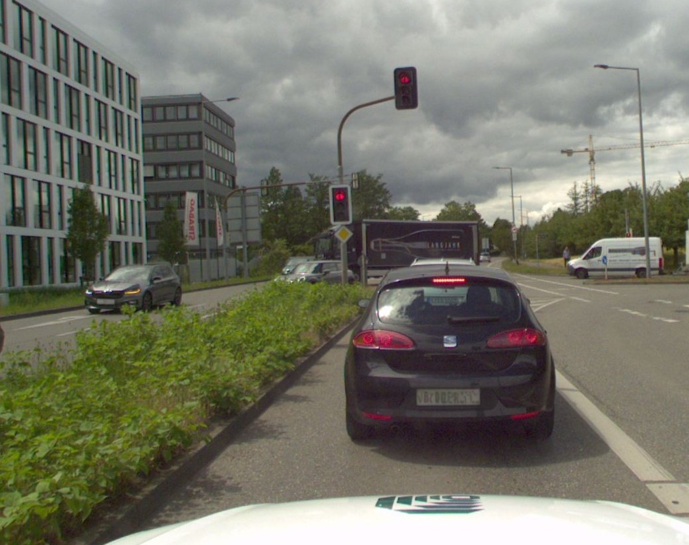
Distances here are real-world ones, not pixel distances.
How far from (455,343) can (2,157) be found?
41.2 metres

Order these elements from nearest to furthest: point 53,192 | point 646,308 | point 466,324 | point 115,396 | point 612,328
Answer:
point 466,324
point 115,396
point 612,328
point 646,308
point 53,192

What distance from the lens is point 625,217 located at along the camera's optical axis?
44.4 meters

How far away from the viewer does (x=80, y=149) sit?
48.0 meters

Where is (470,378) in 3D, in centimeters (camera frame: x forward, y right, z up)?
(470, 96, -77)

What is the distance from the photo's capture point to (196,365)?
22.1ft

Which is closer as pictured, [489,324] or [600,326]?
[489,324]

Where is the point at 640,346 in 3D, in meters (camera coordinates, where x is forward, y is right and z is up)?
(10.03, 4.90, -1.20)

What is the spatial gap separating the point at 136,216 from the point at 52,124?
1290 centimetres

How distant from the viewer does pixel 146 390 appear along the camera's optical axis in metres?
6.07

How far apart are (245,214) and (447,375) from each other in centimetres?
3975

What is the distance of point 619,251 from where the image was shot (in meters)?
37.6

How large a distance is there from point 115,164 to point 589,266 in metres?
37.3

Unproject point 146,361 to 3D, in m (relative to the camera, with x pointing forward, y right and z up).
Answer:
(7.63, -2.19, -0.99)

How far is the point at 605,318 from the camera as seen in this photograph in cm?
1465

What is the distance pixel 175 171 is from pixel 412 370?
74987 mm

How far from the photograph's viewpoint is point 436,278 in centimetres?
524

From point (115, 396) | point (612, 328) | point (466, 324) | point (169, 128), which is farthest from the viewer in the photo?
point (169, 128)

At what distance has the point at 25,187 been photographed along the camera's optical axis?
41206mm

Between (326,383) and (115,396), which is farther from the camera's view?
(326,383)

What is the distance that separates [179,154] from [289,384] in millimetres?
71801

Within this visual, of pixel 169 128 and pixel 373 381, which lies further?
pixel 169 128

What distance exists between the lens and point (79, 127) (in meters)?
47.8
